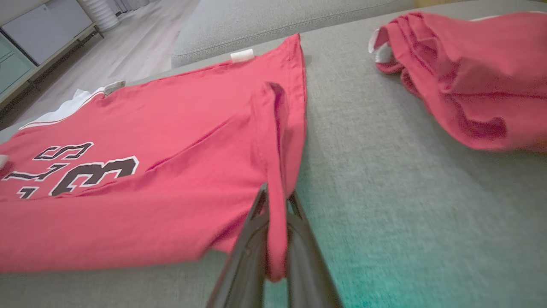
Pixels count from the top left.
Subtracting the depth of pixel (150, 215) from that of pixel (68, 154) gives 7.7 cm.
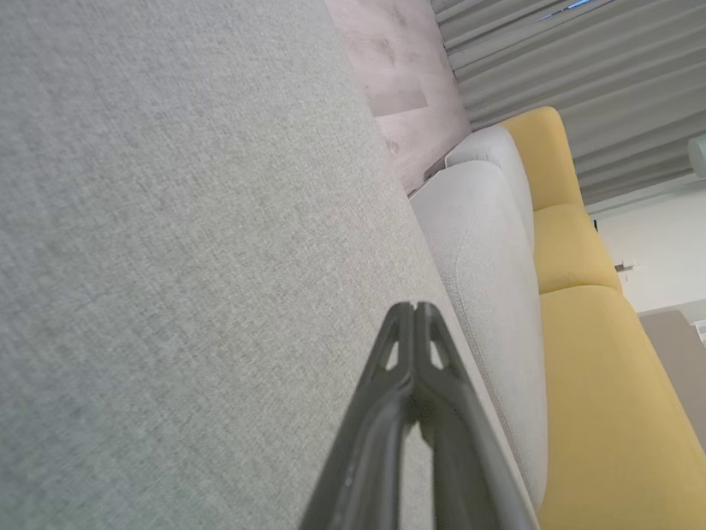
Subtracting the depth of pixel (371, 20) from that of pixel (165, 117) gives -157.4 cm.
